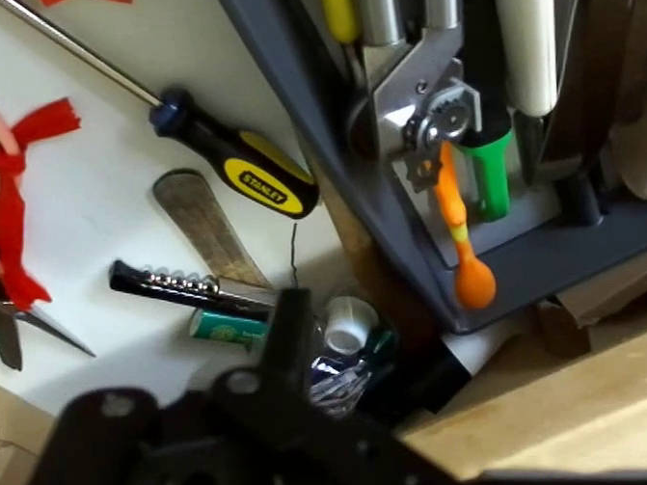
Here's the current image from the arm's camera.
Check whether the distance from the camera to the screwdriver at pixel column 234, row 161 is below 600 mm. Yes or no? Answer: Yes.
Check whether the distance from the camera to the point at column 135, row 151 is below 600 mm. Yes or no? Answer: Yes.
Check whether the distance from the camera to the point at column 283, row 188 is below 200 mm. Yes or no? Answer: No.
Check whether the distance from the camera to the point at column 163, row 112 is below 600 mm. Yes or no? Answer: Yes.
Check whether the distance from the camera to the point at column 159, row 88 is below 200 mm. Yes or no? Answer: No.
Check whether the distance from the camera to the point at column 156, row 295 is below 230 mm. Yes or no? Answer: No.
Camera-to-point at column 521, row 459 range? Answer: That's 249 mm.
